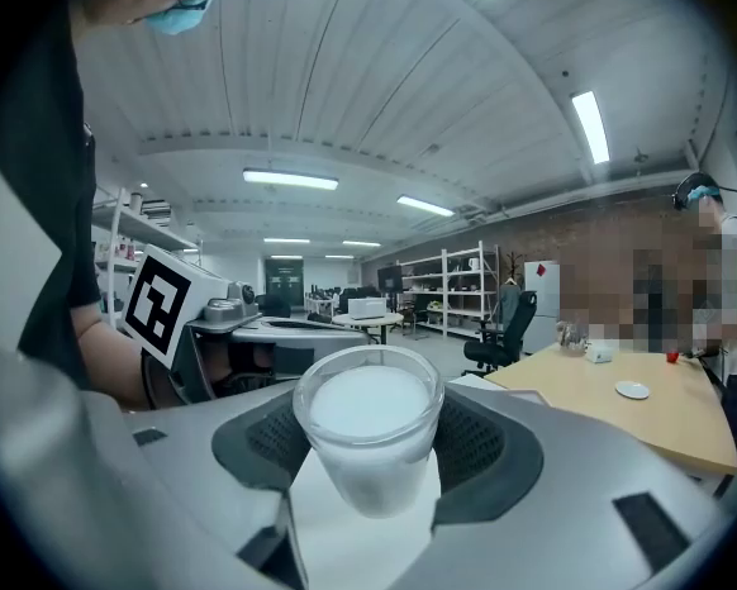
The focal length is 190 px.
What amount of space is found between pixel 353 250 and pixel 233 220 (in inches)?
137.06

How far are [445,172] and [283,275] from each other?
5776 millimetres

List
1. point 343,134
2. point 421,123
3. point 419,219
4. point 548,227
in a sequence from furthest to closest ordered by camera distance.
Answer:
point 419,219, point 548,227, point 343,134, point 421,123

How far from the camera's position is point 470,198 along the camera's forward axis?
2.946 metres

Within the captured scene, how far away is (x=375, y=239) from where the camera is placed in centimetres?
577.4

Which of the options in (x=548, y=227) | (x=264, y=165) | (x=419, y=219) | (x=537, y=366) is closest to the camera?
(x=537, y=366)

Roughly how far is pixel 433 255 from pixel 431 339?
2.459 meters

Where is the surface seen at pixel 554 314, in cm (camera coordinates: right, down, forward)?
(269.8, 30.9, 211.3)

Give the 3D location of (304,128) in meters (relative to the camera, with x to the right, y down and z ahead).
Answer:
(-0.703, -1.775, 1.605)

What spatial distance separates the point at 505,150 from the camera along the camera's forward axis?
67.50 inches

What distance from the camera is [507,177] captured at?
7.601 ft

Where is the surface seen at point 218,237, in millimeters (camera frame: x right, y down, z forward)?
(-4281, -1603, 4557)

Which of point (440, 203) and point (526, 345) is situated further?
point (440, 203)

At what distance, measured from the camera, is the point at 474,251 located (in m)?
3.354

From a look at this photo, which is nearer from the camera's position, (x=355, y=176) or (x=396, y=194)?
(x=355, y=176)

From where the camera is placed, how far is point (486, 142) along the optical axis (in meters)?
1.667

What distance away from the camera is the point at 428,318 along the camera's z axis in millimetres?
4756

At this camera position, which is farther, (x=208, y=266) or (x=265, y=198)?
(x=208, y=266)

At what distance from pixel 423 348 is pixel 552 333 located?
7.152ft

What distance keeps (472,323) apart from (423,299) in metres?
1.311

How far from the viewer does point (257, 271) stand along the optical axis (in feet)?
18.685

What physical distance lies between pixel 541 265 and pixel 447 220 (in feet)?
7.416

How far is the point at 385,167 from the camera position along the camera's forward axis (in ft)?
7.406
